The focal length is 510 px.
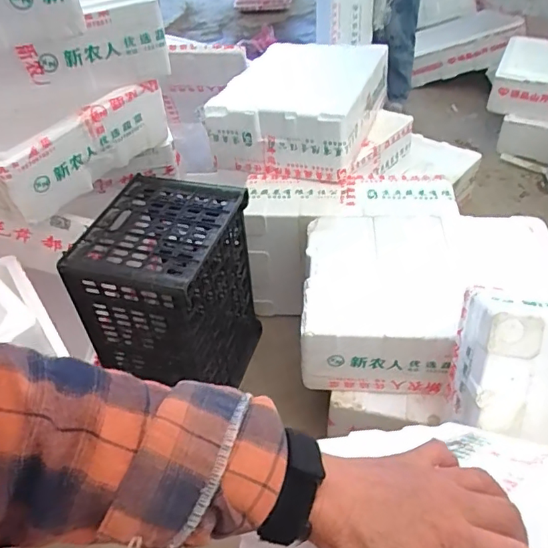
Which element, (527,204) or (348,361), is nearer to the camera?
(348,361)

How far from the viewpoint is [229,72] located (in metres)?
1.833

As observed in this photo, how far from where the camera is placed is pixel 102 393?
0.277 meters

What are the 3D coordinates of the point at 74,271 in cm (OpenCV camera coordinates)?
(-42.5, -0.5, 109.3)

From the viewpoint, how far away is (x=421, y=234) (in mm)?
1317

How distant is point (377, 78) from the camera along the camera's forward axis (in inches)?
62.60

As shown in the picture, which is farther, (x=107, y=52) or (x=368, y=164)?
(x=368, y=164)

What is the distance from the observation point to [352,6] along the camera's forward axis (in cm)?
209.3

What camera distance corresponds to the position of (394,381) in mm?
1130

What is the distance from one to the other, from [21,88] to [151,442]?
0.950m

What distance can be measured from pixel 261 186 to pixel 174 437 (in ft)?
4.176

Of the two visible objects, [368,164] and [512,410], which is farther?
[368,164]

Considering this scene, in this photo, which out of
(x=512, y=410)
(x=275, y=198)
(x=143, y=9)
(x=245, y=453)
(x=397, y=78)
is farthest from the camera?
(x=397, y=78)

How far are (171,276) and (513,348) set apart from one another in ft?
2.106

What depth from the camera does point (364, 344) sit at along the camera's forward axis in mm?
1061

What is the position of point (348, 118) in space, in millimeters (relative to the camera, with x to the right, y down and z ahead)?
(200, -418, 1385)

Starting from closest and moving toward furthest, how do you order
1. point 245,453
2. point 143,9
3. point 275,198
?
point 245,453 → point 143,9 → point 275,198

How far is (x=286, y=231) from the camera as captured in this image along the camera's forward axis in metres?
1.420

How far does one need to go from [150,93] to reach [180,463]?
107.2 cm

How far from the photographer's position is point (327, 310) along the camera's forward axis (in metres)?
1.112

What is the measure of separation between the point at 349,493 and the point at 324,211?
1141mm

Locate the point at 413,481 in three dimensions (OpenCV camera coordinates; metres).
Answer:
(0.086, 0.128, 0.318)

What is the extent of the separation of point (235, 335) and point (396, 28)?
5.520ft
